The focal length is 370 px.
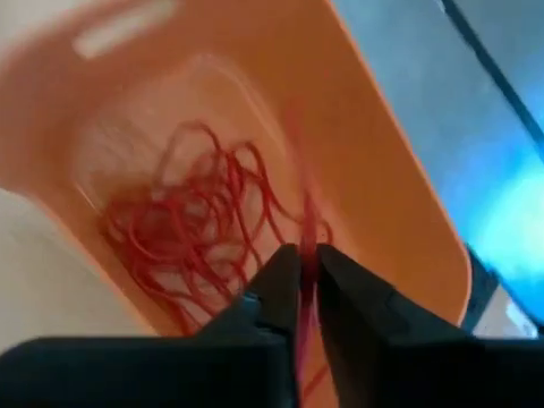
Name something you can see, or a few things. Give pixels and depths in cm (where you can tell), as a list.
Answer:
- rounded orange plastic basket [381, 204]: 20.8 cm
- thin red-orange rubber band [304, 227]

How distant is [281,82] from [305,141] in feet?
0.12

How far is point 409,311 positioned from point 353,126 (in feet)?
0.45

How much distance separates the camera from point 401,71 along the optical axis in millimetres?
299

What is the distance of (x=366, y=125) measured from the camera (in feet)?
0.60

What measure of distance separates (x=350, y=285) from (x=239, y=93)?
17.1 centimetres

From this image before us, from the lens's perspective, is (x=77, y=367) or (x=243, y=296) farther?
(x=243, y=296)

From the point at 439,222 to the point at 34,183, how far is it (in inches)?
7.51

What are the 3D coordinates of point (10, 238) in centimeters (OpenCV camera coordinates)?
(-12.9, 1.7, 17.8)

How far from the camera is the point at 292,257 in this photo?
9.5cm

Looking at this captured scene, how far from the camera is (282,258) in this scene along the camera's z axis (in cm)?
9.4

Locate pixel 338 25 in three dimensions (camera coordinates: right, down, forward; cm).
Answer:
(2.9, -7.8, 16.1)

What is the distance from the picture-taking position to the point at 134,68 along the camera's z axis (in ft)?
0.60

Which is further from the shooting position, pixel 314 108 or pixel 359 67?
pixel 314 108

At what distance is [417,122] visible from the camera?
316 millimetres

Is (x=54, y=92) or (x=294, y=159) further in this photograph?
(x=294, y=159)

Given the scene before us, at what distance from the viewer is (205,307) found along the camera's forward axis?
0.21m

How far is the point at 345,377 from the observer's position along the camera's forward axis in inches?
3.23
